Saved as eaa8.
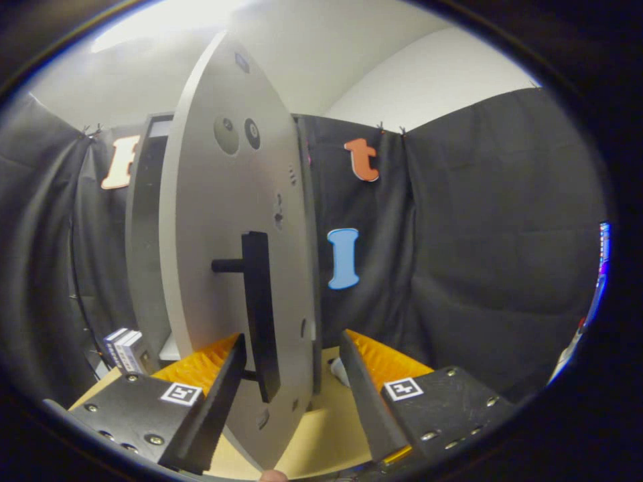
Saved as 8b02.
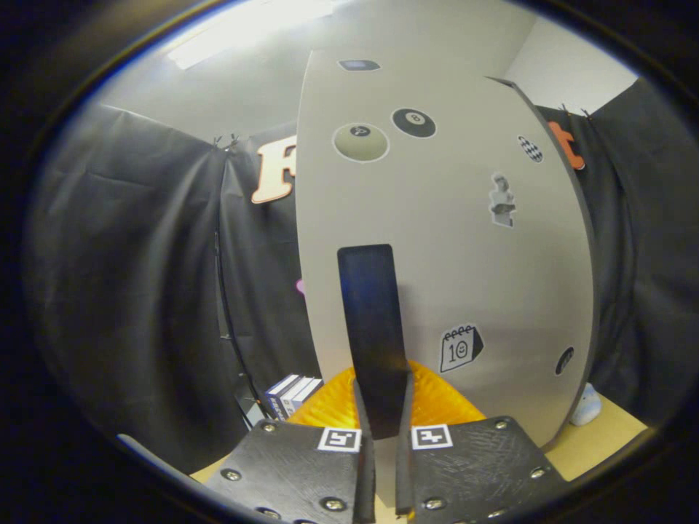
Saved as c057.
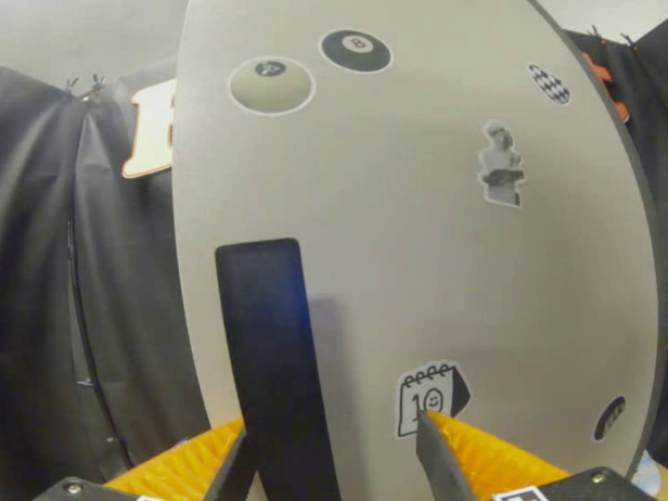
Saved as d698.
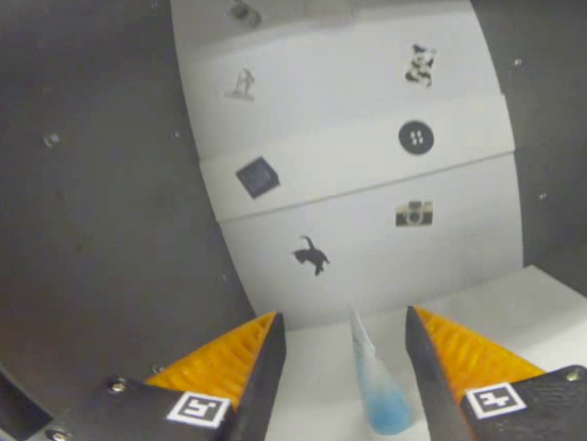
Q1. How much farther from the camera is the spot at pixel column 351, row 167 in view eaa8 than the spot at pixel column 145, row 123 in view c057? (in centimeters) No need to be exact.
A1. 27 cm

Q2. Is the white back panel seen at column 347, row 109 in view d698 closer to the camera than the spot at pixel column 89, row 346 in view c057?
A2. Yes

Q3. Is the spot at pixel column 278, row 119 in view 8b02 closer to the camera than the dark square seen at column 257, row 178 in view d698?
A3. No

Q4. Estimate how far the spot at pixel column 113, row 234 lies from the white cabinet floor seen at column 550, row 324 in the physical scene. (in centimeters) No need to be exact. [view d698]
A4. 36 cm

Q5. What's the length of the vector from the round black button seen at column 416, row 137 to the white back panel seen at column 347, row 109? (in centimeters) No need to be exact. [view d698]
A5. 8 cm

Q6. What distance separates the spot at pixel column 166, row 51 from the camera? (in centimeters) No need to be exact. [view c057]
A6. 89 cm

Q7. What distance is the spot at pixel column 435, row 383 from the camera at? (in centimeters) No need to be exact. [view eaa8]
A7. 7 cm

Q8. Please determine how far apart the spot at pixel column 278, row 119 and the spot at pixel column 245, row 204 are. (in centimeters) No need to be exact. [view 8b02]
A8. 57 cm

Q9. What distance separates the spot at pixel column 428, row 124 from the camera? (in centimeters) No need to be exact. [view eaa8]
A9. 95 cm

